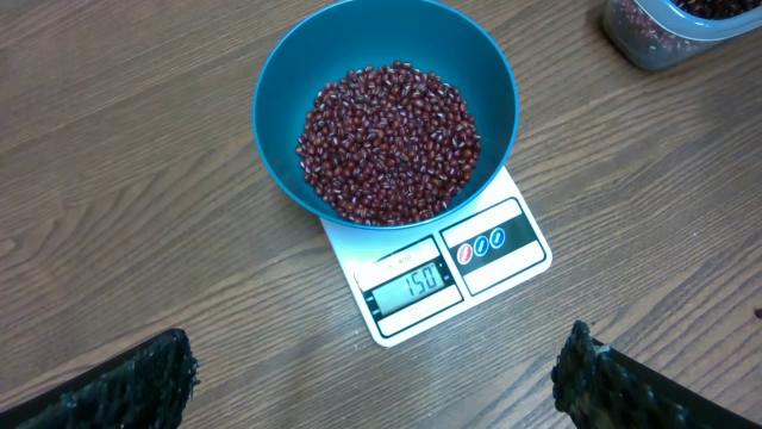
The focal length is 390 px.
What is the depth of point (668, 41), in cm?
30.7
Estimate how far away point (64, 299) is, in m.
0.316
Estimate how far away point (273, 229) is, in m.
0.327
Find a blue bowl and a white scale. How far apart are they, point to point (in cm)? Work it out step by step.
Blue bowl: at (361, 33), depth: about 28.7 cm
White scale: at (426, 269), depth: about 29.5 cm
Offset across the image: about 18.3 cm
Depth offset = 29.5 - 28.7 = 0.8 cm
Straight-line distance = sqrt(offset across the image^2 + depth offset^2) = sqrt(18.3^2 + 0.8^2) = 18.3 cm
